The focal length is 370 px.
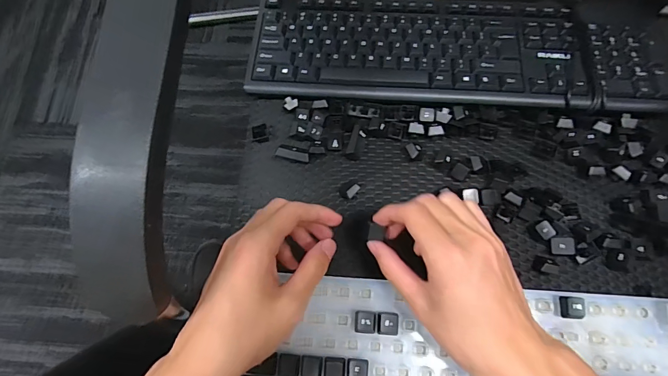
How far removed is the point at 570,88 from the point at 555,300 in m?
0.213

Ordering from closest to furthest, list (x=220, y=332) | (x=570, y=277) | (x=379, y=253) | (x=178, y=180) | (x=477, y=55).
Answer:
(x=220, y=332) < (x=379, y=253) < (x=570, y=277) < (x=477, y=55) < (x=178, y=180)

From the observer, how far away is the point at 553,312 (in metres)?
0.318

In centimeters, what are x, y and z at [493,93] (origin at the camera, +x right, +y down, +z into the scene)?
(16.3, -9.7, 38.2)

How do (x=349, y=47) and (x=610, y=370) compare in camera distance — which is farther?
(x=349, y=47)

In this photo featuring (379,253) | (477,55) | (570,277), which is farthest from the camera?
(477,55)

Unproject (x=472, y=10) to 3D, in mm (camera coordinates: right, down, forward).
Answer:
(157, -202, 423)

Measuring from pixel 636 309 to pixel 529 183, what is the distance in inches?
5.42

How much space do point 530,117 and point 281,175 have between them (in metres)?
0.265

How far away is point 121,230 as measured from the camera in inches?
7.72

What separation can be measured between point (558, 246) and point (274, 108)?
0.314 meters

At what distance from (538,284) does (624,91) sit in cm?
21.2

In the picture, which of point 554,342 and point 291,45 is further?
point 291,45

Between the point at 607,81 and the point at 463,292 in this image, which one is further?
the point at 607,81

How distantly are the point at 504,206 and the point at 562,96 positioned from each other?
0.426ft

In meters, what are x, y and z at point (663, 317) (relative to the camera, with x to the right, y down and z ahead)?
(0.274, 0.108, 0.310)

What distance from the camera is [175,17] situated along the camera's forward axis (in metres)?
0.215

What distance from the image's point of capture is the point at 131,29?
20.8 cm

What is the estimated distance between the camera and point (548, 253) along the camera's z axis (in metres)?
0.351

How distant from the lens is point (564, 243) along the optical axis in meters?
0.344

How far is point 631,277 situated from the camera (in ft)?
1.135

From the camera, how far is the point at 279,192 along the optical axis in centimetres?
38.7

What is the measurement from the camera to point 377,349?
1.036 ft
